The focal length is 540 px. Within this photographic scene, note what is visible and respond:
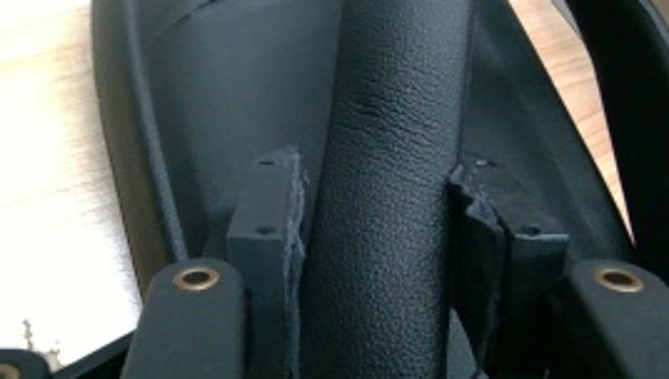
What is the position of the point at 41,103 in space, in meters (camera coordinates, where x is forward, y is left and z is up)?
(0.127, 0.070, 0.021)

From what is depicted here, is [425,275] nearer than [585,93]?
Yes

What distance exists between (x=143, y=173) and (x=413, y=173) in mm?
53

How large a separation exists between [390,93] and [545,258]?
0.119 feet

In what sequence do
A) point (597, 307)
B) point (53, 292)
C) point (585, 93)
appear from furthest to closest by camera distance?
1. point (585, 93)
2. point (53, 292)
3. point (597, 307)

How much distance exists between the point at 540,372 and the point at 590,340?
0.061ft

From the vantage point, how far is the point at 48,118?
0.126 m

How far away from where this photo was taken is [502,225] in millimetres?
76

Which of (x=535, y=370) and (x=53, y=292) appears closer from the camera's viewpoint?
(x=535, y=370)

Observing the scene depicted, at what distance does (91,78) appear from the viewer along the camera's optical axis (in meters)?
0.131

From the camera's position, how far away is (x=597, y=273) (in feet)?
0.236

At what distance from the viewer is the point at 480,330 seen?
80 mm

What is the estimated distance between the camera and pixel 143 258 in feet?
0.345

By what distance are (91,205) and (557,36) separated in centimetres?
16.1

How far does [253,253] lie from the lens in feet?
0.239

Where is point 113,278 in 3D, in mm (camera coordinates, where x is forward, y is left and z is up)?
(115, 48, -19)

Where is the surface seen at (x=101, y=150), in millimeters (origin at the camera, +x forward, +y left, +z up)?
(126, 55, 9)

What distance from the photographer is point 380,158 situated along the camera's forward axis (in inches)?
3.47

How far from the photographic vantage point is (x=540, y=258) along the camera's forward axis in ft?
0.238

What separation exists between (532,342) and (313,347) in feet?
0.103

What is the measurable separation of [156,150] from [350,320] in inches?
2.08

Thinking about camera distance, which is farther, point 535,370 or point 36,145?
point 36,145

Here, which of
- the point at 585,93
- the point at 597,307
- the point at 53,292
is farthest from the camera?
the point at 585,93
